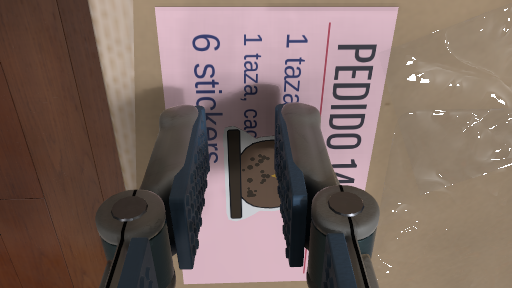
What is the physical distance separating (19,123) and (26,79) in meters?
0.114

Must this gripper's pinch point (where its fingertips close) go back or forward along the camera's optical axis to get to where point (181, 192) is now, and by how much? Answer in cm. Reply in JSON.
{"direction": "back", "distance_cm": 2.9}

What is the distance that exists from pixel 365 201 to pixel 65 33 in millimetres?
938

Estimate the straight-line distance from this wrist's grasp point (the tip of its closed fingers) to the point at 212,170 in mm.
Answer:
44

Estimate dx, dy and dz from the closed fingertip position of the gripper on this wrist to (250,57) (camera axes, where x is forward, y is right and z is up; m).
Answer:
(0.017, 0.003, 0.035)

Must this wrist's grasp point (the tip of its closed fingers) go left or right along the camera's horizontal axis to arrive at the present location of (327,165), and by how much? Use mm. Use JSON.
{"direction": "right", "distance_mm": 22}

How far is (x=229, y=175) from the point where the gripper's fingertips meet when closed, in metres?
0.044

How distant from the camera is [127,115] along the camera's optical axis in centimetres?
16.5

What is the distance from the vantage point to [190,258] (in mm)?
116

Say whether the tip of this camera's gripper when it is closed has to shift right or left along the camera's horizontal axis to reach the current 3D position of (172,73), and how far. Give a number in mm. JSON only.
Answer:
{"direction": "left", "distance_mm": 23}

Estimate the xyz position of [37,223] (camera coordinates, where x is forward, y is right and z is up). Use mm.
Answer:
(1186, -557, -203)

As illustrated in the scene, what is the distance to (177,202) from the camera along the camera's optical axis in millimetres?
106

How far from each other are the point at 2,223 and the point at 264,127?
1.218 metres

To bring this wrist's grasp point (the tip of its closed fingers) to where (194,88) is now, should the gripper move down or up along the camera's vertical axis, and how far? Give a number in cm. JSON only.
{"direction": "up", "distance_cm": 2.5}

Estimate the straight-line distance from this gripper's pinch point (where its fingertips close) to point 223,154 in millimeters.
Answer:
39

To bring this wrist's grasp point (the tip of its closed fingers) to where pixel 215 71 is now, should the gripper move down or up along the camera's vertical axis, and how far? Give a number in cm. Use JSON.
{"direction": "up", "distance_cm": 3.0}

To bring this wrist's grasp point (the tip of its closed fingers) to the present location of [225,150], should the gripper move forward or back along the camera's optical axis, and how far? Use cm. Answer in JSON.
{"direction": "forward", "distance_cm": 3.6}

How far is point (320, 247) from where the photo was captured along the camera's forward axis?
10.3cm

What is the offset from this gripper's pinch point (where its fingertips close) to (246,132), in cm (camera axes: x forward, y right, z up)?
(3.3, 0.1, 1.0)

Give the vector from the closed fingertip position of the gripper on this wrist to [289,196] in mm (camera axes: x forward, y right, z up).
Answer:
(-24, 13, -7)
